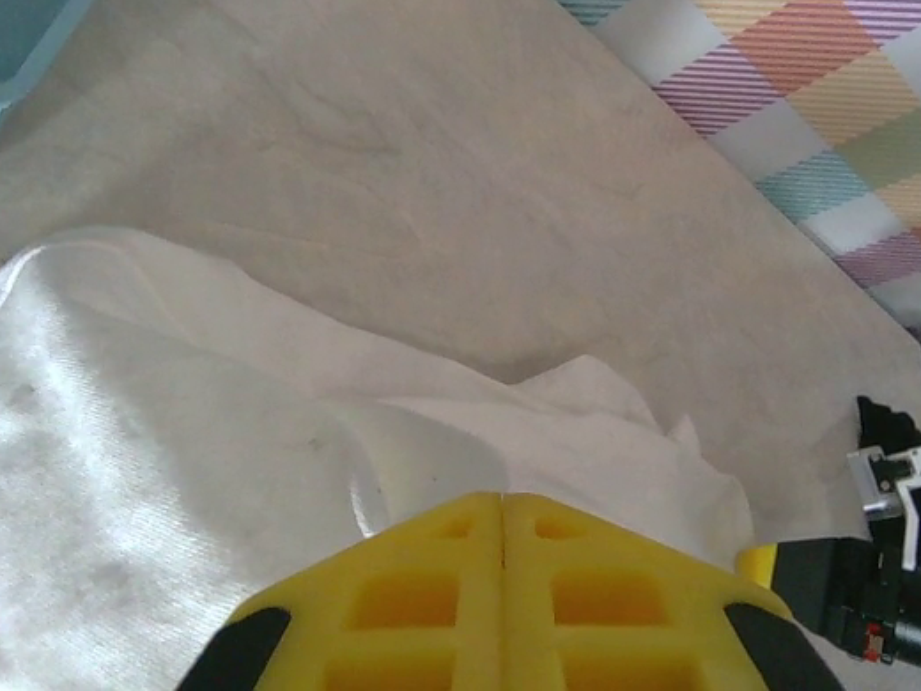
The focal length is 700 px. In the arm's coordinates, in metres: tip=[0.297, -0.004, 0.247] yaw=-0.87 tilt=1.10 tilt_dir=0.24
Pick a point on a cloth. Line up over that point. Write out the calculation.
Cloth: pixel (167, 434)
Going straight down, the gripper lands at: (89, 587)
Offset right in the image ≈ 0.011 m
Offset up in the image ≈ 0.052 m
Image right, in the arm's axes = (cos(yaw), sin(yaw)) = (cos(-0.87), sin(-0.87)) = (0.645, -0.764)
Image up, in the arm's axes = (-sin(yaw), cos(yaw)) = (0.764, 0.645)
Move = offset right · image right + offset up · image up = 0.011 · (0.645, -0.764) + 0.052 · (0.764, 0.645) = (0.047, 0.025) m
Goal = tip + move = (0.297, -0.004) + (0.047, 0.025) = (0.344, 0.021) m
Distance to move = √(0.047² + 0.025²) = 0.053 m
Lined up before moving (within 0.02 m)? 0.053 ≥ 0.02, so no
